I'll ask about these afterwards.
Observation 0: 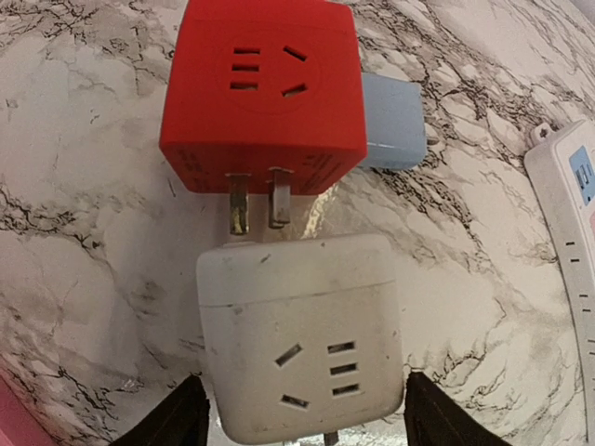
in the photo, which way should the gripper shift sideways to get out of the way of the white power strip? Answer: Left.
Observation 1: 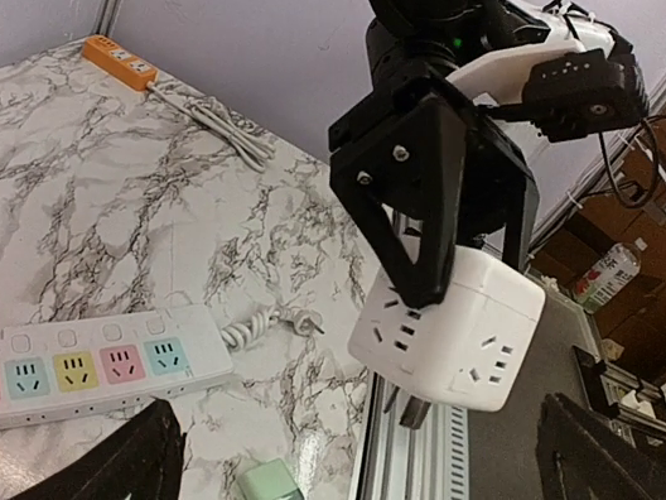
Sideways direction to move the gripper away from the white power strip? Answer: Right.
